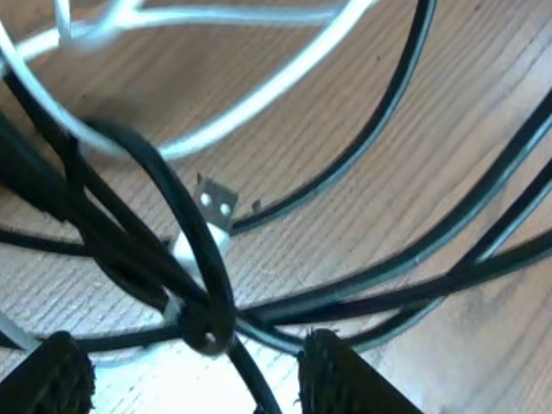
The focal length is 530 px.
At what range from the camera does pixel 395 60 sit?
26.0 cm

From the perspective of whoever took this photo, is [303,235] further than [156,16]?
Yes

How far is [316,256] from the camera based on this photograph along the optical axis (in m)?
0.239

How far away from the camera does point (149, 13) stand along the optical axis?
0.650ft

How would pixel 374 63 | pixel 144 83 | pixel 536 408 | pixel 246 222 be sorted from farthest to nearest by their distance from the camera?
pixel 536 408
pixel 374 63
pixel 246 222
pixel 144 83

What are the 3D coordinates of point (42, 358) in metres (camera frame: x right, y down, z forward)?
(-0.035, 0.023, 0.077)

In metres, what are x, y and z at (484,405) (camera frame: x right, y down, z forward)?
(0.103, 0.099, 0.289)

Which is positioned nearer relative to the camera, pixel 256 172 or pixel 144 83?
pixel 144 83

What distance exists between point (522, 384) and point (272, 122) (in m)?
0.196

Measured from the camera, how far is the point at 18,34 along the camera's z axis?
0.175 metres

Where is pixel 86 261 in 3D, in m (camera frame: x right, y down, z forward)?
(-0.071, 0.020, 0.189)

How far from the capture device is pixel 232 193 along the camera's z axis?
0.714ft

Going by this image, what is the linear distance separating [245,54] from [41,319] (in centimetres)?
13.3

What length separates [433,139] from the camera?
10.71 inches

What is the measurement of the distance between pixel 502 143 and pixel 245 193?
0.153 m

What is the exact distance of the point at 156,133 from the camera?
0.660ft

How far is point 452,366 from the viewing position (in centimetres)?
27.9

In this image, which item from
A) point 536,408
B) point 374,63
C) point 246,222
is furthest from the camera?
point 536,408

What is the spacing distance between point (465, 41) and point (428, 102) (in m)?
0.042

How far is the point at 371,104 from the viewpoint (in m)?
0.253

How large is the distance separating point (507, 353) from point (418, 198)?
0.324ft

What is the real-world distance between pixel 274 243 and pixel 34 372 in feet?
0.523

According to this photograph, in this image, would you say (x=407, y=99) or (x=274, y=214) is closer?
(x=274, y=214)
